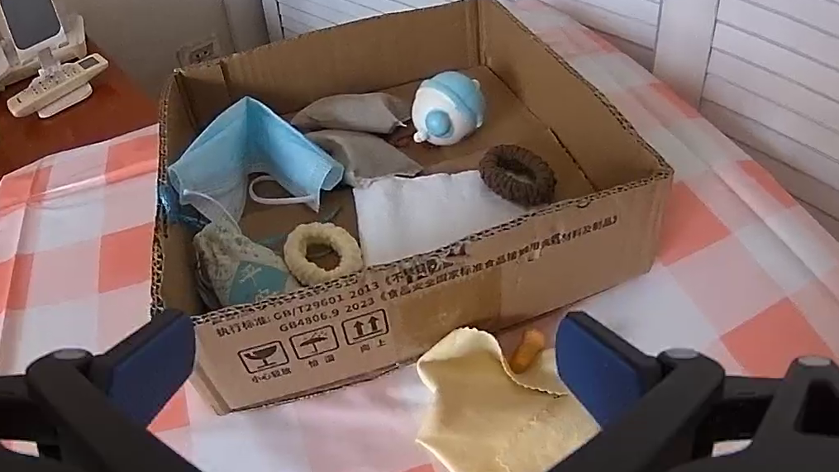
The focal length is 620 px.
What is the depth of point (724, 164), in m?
0.392
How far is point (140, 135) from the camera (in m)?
0.502
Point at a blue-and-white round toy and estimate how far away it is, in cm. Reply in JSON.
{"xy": [445, 112], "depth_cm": 39.5}
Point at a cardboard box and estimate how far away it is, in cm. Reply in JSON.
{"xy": [330, 335], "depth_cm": 27.3}
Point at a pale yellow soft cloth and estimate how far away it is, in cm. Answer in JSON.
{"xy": [499, 428], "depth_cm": 25.5}
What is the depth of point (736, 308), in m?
0.300
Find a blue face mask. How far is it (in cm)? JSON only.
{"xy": [247, 137], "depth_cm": 38.9}
